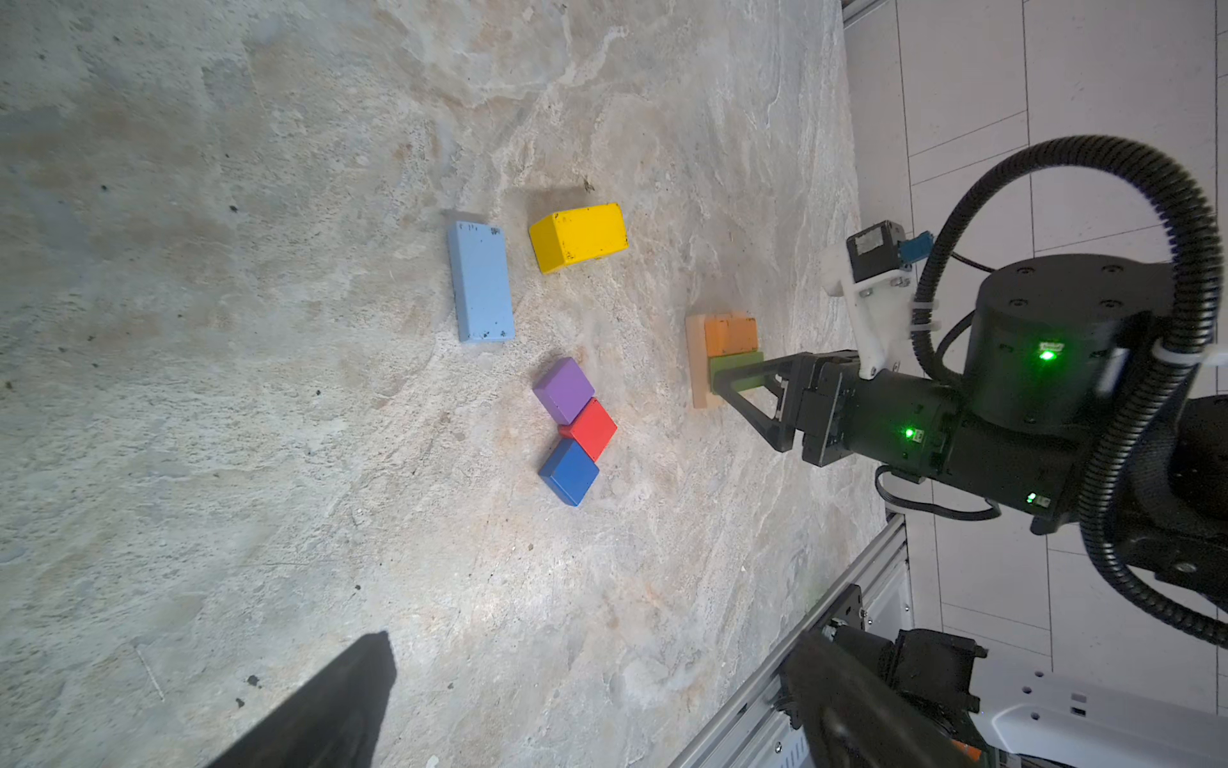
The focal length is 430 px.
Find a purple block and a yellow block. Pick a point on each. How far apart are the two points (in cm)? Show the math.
Purple block: pixel (565, 393), depth ≈ 27.5 cm
Yellow block: pixel (586, 233), depth ≈ 26.9 cm
Offset in the image plane ≈ 9.5 cm
Depth offset = 27.5 - 26.9 = 0.6 cm
Straight-line distance = √(offset in the image plane² + depth offset²) = √(9.5² + 0.6²) = 9.5 cm
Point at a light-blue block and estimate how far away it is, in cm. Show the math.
Location: (475, 241)
Opposite edges: (454, 284), (508, 278)
Apparent span = √((508 - 454)² + (284 - 278)²) = 54 px
Physical span ≈ 3.0 cm
Depth = focal length · physical span / apparent span = 430 · 3.0 / 54 = 23.9 cm
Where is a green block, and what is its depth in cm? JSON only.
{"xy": [718, 363], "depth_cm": 36.6}
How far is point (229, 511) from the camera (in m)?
0.18
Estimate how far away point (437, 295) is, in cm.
24.0
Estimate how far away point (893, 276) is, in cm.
27.3
